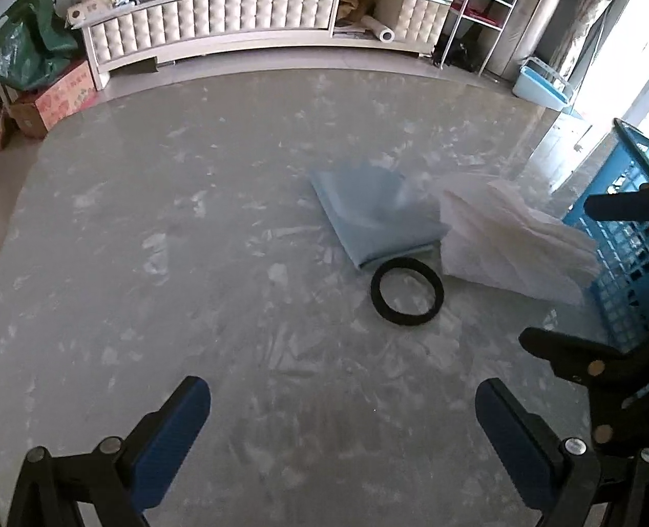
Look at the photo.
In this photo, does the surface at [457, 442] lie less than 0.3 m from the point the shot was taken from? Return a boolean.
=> true
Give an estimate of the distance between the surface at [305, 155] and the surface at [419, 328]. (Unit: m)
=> 0.157 m
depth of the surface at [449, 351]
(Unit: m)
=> 0.173 m
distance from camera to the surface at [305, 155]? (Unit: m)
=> 0.241 m
